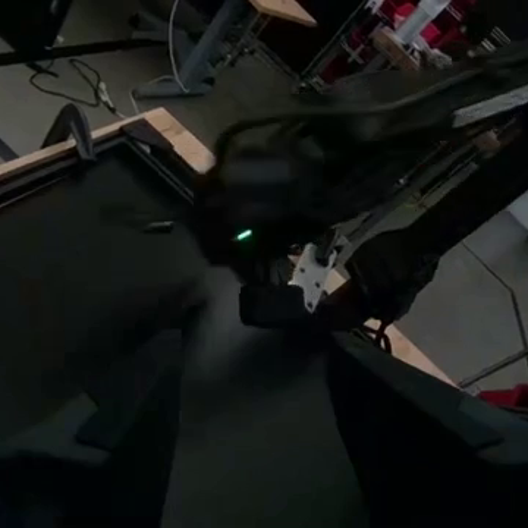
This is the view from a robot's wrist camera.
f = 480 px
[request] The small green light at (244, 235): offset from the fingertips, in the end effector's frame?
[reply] 1.6cm right / 4.4cm down / 24.8cm forward
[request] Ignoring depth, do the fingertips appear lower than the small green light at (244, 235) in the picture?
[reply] Yes
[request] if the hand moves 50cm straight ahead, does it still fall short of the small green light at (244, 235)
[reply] No
